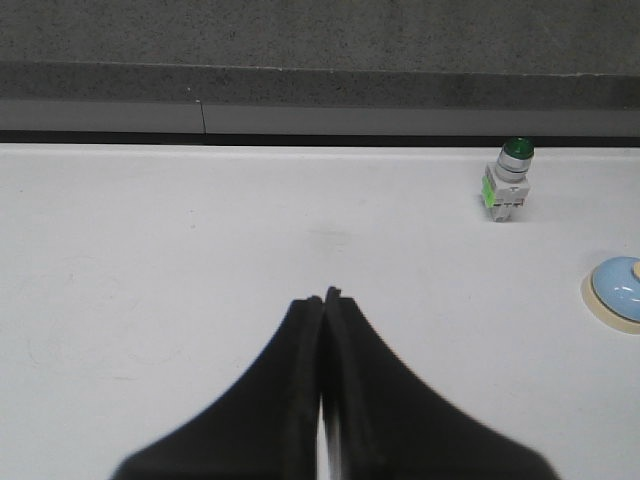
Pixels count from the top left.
delta depth point column 298, row 105 vs point column 481, row 379? -> 14.3 centimetres
Find the distance between point column 533, row 33 and the camera. -> 53.3 centimetres
From this vantage point, how far off is point column 44, row 167? -> 48.8 centimetres
